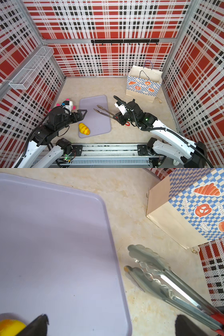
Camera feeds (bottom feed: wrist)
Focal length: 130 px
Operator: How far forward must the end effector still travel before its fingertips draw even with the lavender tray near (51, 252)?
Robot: Around 19.0 centimetres.
